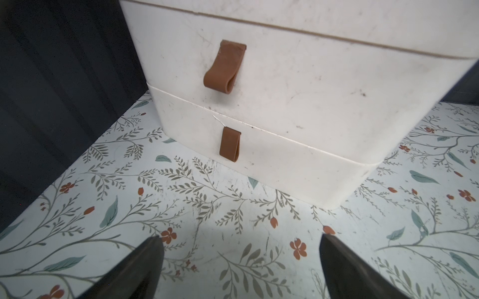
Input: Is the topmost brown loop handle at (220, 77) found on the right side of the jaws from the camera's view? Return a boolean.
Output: False
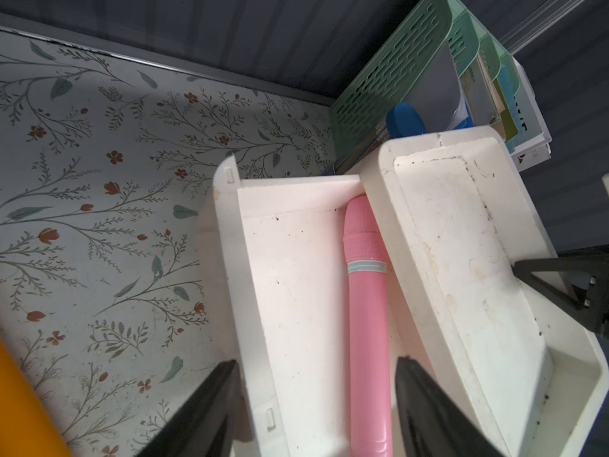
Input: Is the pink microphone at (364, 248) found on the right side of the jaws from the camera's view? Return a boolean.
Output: True
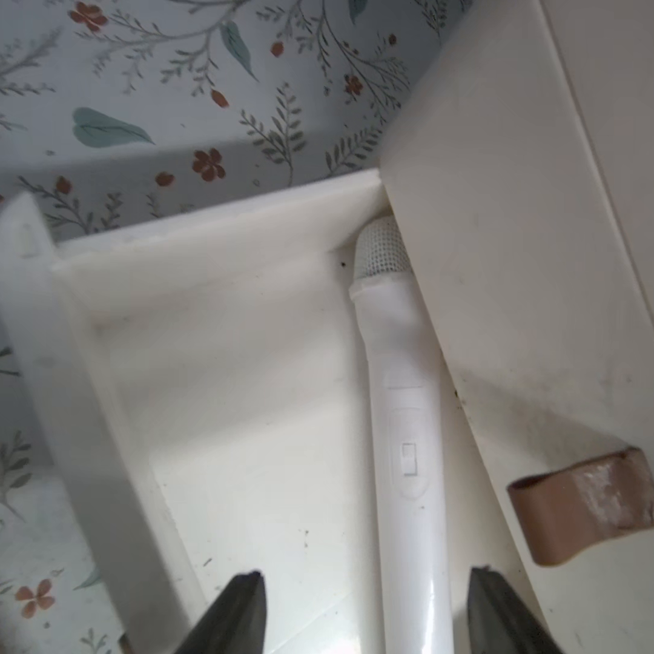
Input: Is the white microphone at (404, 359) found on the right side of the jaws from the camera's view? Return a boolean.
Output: True
